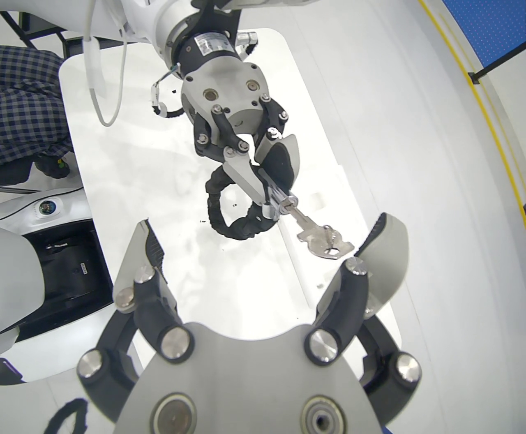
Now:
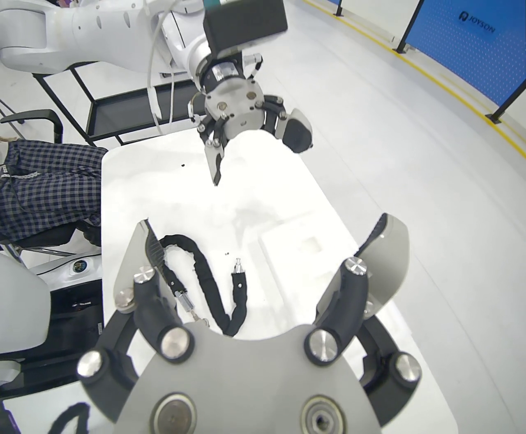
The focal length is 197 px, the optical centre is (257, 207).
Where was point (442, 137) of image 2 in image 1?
[426, 88]
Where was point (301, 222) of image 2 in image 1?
[310, 177]
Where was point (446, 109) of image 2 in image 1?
[436, 58]
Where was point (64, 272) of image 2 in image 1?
[29, 214]
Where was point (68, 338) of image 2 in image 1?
[50, 281]
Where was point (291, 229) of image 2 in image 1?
[300, 184]
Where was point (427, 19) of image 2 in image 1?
out of view
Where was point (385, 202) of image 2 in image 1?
[362, 149]
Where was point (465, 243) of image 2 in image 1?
[416, 194]
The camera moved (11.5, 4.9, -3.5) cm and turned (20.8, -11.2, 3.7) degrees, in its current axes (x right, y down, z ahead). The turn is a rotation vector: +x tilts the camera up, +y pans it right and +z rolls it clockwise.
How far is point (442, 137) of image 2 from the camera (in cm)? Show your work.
In image 1: (426, 88)
Lens distortion: too large to triangulate
Depth ≈ 160.6 cm
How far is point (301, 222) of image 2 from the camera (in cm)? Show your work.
In image 1: (310, 177)
Lens distortion: small
Corrected for the turn = (310, 177) rotated by (-20.8, 11.2, -3.7) degrees = (355, 245)
Disparity in x = 355 − 301 = 54 px
Pixels from centre = 355 − 257 = 98 px
Depth = (focal length × move right − pixels from centre × move ahead) ÷ disparity = (197 × 11.5 − 98 × (-3.5)) ÷ 54 = (2265.5 − (-343)) ÷ 54 = 2608.5 ÷ 54 = 48.3 cm
